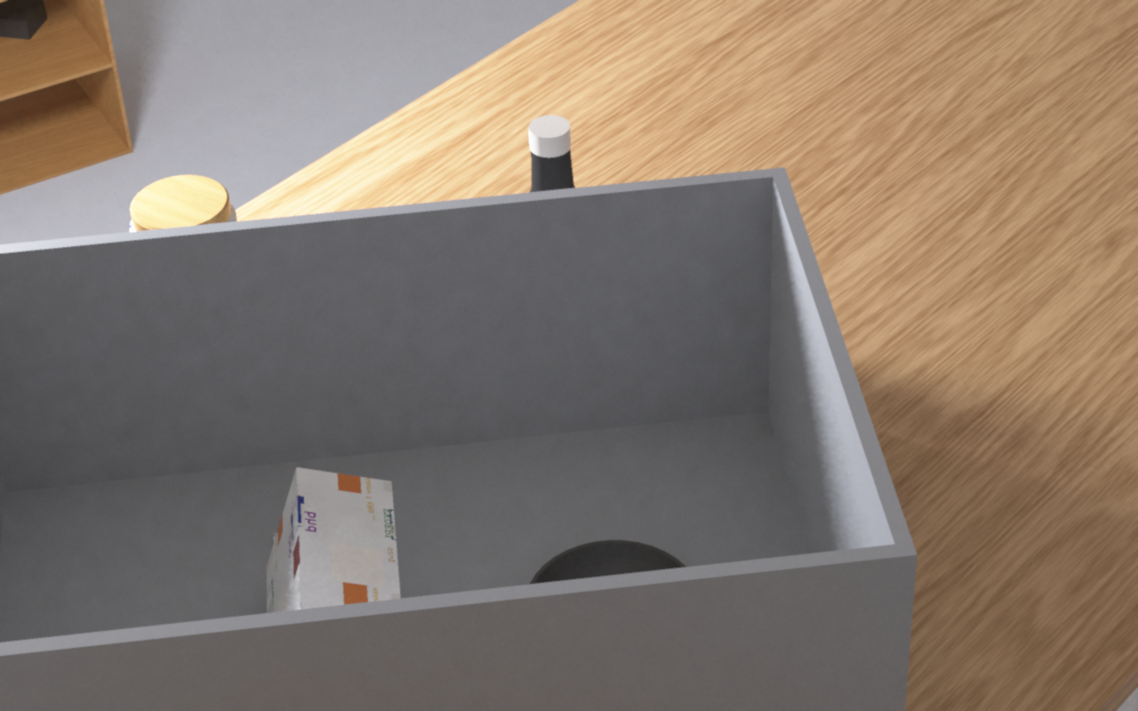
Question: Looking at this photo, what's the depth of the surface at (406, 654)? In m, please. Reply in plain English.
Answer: The surface at (406, 654) sits 1.28 metres from the camera.

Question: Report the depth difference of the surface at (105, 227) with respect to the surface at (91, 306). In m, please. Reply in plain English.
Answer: The surface at (105, 227) sits deeper in the scene than the surface at (91, 306), by 1.64 metres.

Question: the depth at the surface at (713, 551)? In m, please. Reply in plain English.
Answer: The surface at (713, 551) is at a depth of 1.60 metres.

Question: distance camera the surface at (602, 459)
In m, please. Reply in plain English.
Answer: The depth at the surface at (602, 459) is 1.68 metres.

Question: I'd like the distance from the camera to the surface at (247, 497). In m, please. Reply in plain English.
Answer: The distance between the lens and the surface at (247, 497) is 1.66 metres.

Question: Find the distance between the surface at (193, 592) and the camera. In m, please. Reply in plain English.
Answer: The surface at (193, 592) has a depth from the camera of 1.58 metres.

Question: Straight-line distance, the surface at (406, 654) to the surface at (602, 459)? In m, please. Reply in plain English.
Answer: The distance from the surface at (406, 654) to the surface at (602, 459) is 0.43 metres.

